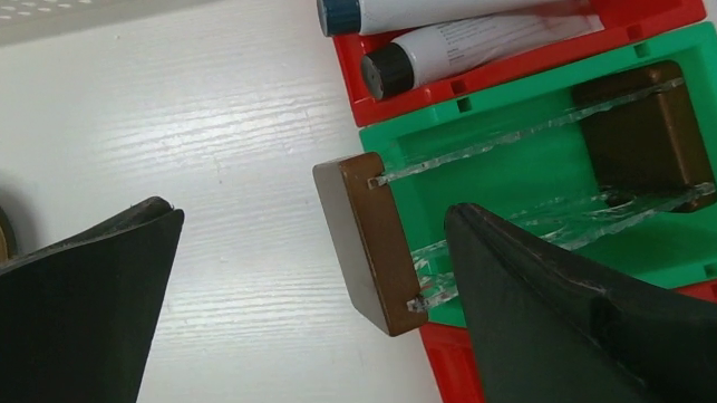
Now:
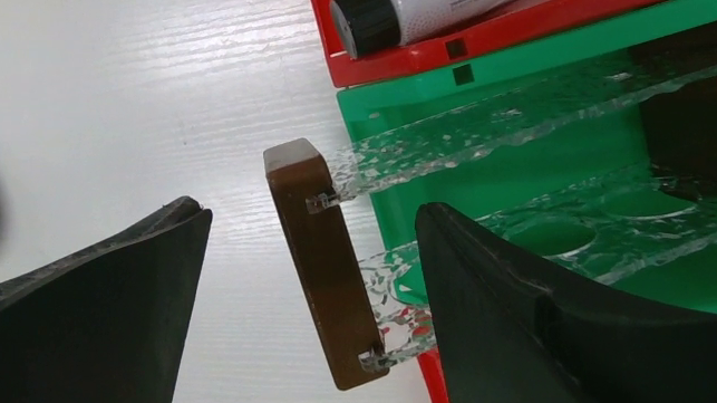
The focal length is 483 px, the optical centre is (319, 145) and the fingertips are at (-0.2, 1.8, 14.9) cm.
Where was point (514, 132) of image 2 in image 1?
[506, 134]
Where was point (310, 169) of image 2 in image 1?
[368, 159]
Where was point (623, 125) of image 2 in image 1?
[574, 158]
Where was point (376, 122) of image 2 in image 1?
[395, 149]
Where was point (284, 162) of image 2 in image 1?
[349, 156]
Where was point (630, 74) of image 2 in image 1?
[575, 107]
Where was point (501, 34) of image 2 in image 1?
[489, 76]
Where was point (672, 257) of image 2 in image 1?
[622, 227]
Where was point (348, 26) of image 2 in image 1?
[378, 73]
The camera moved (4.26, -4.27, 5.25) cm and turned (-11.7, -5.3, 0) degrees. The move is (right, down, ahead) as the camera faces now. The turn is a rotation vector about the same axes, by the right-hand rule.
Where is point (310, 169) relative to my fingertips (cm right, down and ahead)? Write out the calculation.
In image 1: (368, 159)
Lens distortion: small
With the camera's turn undone = (368, 159) rotated by (11.7, 5.3, 0) degrees = (415, 59)
Parallax in y = 59 - 169 = -110 px
Pixels from centre = 59 - 145 = -86 px
Depth = (focal length × move down - pixels from centre × move ahead) / parallax = (483 × (-4.27) - (-86) × 5.25) / (-110) = (-2062.41 - (-451.5)) / (-110) = -1610.91 / (-110) = 14.6 cm
Right of the camera = (x - centre x) × depth / focal length = (310 - 319) × 14.6 / 483 = -0.3 cm
Down from the camera = (y - centre y) × depth / focal length = (169 - 145) × 14.6 / 483 = 0.7 cm
Offset = (right, down, depth) - fingertips = (-0.3, 0.7, 14.6) - (-0.2, 1.8, 14.9) = (-0.1, -1.1, -0.3) cm
If I closed now, would that point be between the fingertips? maybe
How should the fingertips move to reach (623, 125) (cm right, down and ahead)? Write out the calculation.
In image 1: (574, 158)
Lens distortion: small
With the camera's turn undone = (574, 158) rotated by (11.7, 5.3, 0) degrees = (639, 56)
Parallax in y = 56 - 125 = -69 px
Pixels from centre = 56 - 145 = -89 px
Depth = (focal length × move down - pixels from centre × move ahead) / parallax = (483 × (-4.27) - (-89) × 5.25) / (-69) = (-2062.41 - (-467.25)) / (-69) = -1595.16 / (-69) = 23.1 cm
Right of the camera ≈ 14.8 cm
Down from the camera ≈ -0.9 cm
Offset = (right, down, depth) - fingertips = (14.8, -0.9, 23.1) - (-0.2, 1.8, 14.9) = (15.0, -2.7, 8.2) cm
If I closed now, would that point be between the fingertips? no
